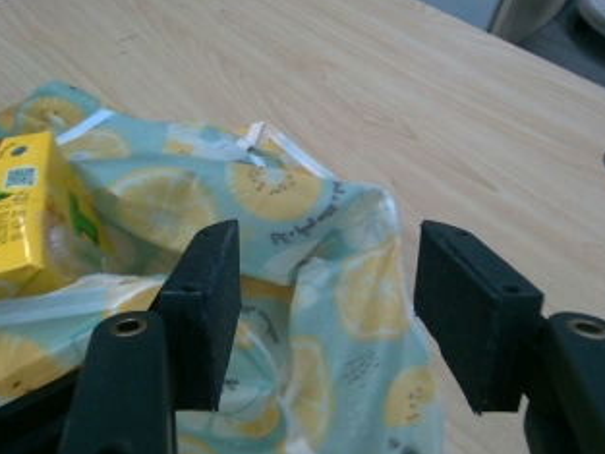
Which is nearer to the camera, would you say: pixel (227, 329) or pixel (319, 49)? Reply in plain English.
Between pixel (319, 49) and pixel (227, 329), the nearer to the camera turns out to be pixel (227, 329).
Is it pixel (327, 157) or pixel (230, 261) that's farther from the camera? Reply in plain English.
Depth comparison of pixel (327, 157) and pixel (230, 261): the farther is pixel (327, 157).
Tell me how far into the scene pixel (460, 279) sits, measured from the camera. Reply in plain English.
Along the camera's viewing axis, pixel (460, 279) is 8.2 centimetres out.
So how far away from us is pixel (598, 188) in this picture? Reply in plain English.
The range from the camera to pixel (598, 188) is 30.8 centimetres.
